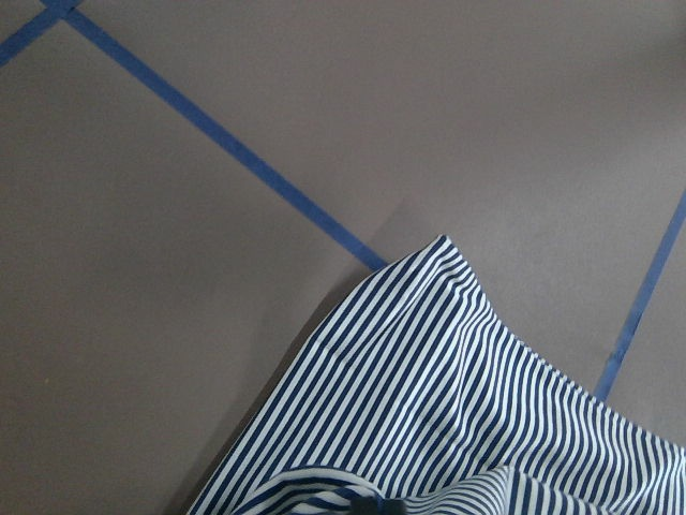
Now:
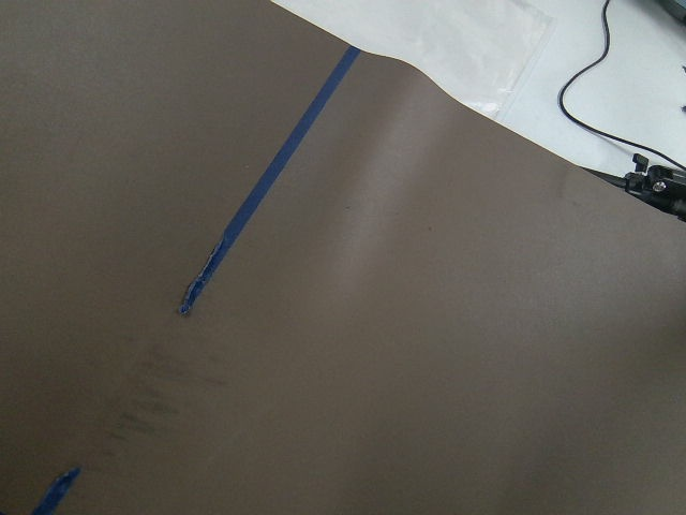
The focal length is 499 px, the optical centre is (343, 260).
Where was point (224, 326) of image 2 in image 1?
out of view
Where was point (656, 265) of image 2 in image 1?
out of view
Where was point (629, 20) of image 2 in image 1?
out of view
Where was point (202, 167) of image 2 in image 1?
out of view
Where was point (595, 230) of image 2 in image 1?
out of view
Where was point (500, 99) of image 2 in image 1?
out of view
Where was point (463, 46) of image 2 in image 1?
out of view
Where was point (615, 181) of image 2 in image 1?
out of view
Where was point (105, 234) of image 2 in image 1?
out of view
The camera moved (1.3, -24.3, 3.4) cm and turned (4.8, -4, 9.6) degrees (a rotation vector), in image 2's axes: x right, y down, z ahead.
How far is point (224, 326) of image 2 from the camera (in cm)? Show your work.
Match in image 1: out of view, so can't triangulate
Depth ≈ 32.4 cm
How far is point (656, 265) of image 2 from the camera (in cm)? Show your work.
Match in image 1: out of view, so can't triangulate
Depth ≈ 38.8 cm
